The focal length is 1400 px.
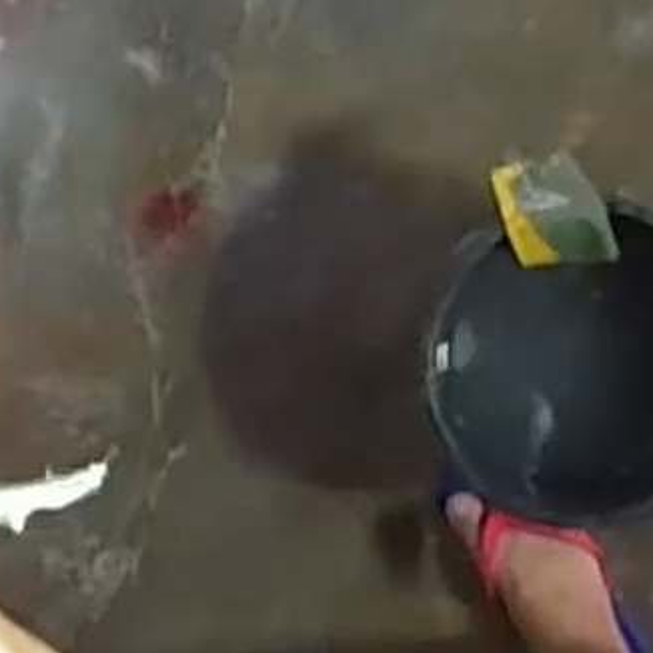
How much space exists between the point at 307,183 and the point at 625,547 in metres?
0.479

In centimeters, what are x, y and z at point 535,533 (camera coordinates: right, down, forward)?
(19.5, 19.3, 128.9)

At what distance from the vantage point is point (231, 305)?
139.6cm

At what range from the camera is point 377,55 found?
134.2 centimetres

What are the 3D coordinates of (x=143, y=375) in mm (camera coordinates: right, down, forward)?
(-180, 49, 1393)

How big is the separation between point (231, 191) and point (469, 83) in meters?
0.255

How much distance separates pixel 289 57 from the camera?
53.05 inches

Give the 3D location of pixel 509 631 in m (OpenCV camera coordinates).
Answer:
(0.176, 0.293, 1.325)

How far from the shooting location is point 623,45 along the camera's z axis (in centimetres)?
130.6

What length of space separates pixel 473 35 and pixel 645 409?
0.401 metres

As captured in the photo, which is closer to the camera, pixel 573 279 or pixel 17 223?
pixel 573 279

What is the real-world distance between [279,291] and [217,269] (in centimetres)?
6.5

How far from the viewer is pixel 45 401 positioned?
142.6cm

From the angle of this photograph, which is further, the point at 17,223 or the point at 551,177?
the point at 17,223

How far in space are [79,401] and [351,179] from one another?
352mm

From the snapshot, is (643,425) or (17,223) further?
(17,223)

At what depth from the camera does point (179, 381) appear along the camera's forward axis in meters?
1.401

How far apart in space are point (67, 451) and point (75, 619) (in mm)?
171

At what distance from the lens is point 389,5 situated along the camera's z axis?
52.54 inches

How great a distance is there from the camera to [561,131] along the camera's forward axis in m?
1.330

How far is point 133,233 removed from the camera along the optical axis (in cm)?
138.8
